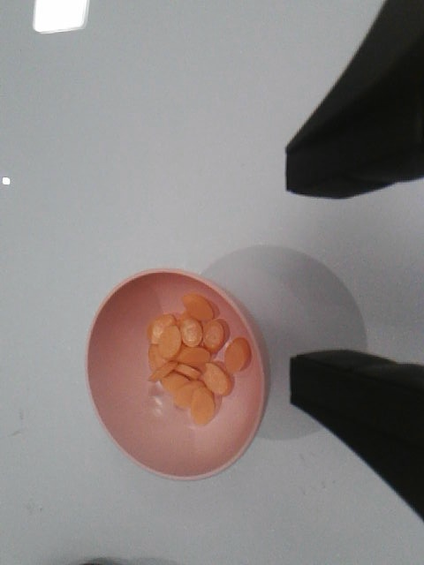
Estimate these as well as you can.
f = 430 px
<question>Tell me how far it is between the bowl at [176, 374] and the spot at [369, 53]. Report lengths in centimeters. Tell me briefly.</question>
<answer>Around 28 cm.</answer>
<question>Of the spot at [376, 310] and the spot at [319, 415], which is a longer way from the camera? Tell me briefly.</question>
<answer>The spot at [376, 310], I'd say.</answer>
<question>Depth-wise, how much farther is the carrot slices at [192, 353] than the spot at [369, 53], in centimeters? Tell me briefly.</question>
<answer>It's 24 cm deeper.</answer>
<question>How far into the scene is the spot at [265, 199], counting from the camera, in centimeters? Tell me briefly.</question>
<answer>Somewhere near 31 cm.</answer>
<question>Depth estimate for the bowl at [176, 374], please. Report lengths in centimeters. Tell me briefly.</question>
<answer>33 cm, roughly.</answer>
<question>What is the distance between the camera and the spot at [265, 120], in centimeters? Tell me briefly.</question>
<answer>About 30 cm from the camera.</answer>
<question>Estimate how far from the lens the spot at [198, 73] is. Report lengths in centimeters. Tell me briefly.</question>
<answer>Looks like 33 cm.</answer>
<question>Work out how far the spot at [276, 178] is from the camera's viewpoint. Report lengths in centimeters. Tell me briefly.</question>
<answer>Roughly 30 cm.</answer>
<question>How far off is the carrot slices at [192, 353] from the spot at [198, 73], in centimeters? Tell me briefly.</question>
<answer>Looks like 21 cm.</answer>
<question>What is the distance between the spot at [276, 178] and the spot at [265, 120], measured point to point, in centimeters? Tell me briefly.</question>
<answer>Straight line: 4 cm.</answer>
